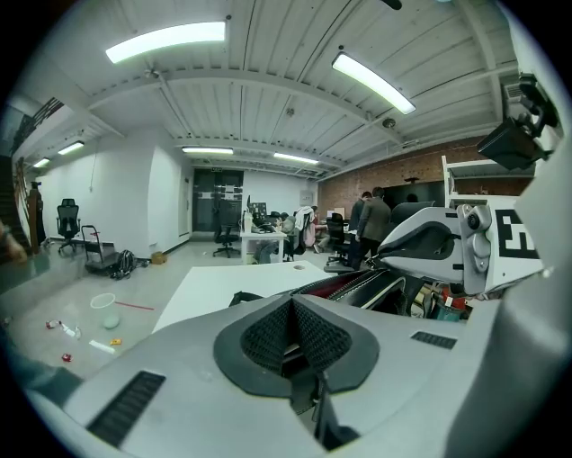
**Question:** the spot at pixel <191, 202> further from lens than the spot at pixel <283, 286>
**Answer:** Yes.

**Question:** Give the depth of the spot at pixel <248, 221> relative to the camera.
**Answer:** 5.6 feet.

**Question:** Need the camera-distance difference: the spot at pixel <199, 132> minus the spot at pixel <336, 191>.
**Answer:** -6.2 feet.

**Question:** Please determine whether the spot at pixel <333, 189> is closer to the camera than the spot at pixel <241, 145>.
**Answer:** No.

